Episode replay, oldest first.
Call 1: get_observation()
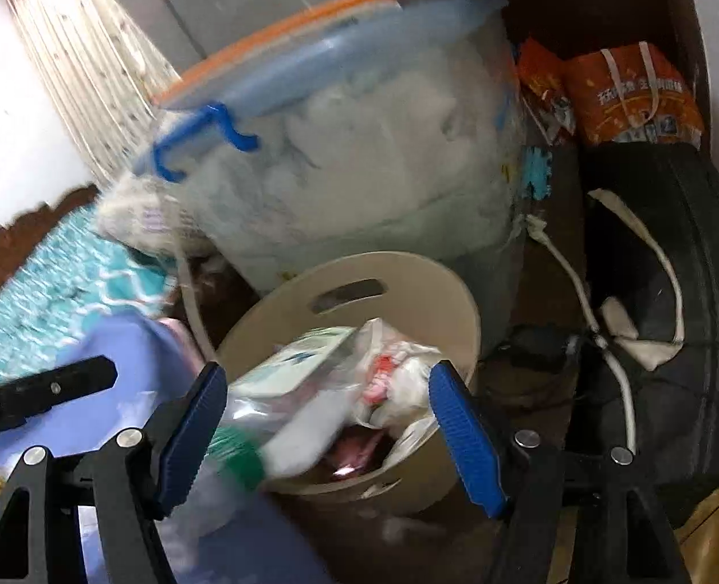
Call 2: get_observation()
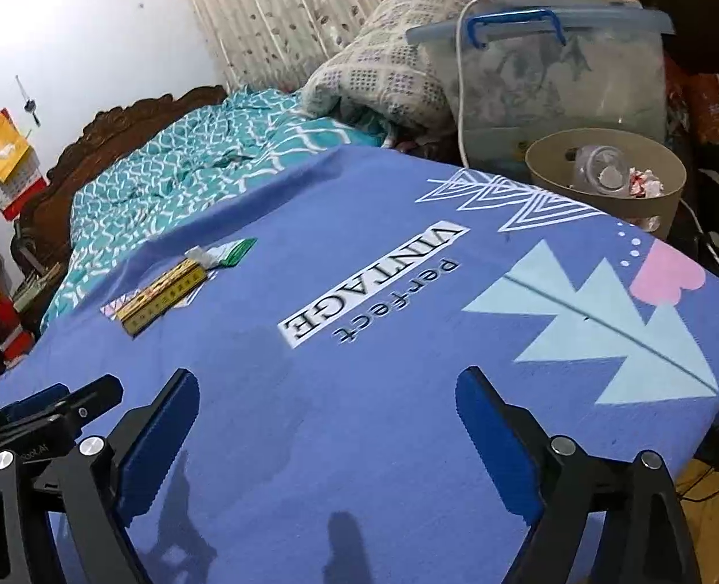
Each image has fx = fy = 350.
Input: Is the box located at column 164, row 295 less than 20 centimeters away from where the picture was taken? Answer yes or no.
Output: No
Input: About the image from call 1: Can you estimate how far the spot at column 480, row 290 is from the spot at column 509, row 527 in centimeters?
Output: 32.2
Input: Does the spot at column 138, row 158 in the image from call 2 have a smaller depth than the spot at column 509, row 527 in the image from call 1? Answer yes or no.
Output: No
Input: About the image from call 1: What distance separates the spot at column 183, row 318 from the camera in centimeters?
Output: 51.2
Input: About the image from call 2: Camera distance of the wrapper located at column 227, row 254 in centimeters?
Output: 42.5
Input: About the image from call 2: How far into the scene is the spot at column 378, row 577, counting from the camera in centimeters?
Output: 11.1
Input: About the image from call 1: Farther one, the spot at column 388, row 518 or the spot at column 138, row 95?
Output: spot at column 138, row 95
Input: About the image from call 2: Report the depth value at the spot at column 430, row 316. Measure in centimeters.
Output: 22.3
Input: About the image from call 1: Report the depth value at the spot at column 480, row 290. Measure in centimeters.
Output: 35.6
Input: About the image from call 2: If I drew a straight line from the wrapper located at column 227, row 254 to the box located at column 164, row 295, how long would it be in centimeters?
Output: 9.8
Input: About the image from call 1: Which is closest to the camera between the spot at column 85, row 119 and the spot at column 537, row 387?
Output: spot at column 537, row 387
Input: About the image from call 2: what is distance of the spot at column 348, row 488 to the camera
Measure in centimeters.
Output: 15.1
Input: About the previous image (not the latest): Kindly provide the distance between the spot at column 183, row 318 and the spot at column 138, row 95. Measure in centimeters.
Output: 128.1
